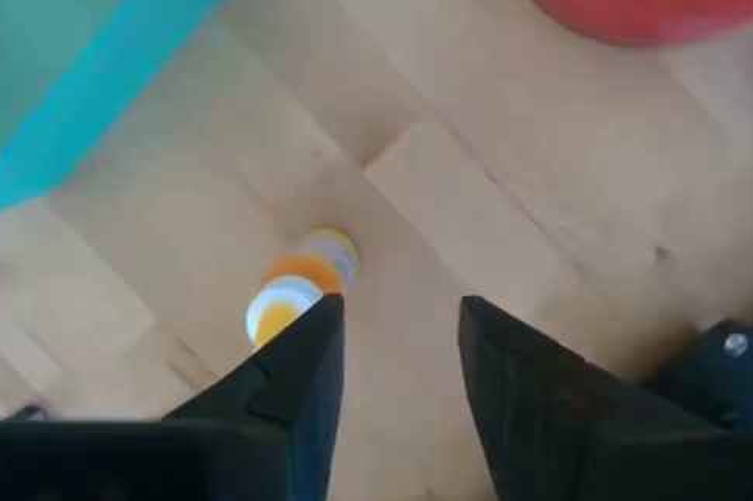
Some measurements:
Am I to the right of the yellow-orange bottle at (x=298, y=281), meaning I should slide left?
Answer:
yep
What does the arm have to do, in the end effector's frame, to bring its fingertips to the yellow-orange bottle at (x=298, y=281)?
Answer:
32 mm left; 24 mm down; 63 mm forward
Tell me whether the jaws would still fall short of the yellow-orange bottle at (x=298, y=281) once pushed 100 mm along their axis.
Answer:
nope
